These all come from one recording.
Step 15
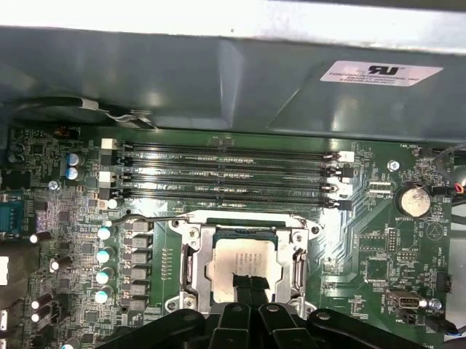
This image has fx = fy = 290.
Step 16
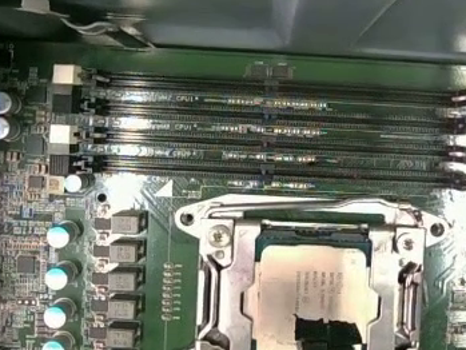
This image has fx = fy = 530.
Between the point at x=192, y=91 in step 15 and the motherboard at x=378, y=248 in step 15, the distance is 17 centimetres.
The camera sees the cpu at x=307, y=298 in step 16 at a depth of 19 centimetres.
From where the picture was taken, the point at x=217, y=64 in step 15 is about 9 centimetres away.
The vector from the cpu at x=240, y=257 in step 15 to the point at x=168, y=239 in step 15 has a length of 5 centimetres.
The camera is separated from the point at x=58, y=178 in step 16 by 21 centimetres.
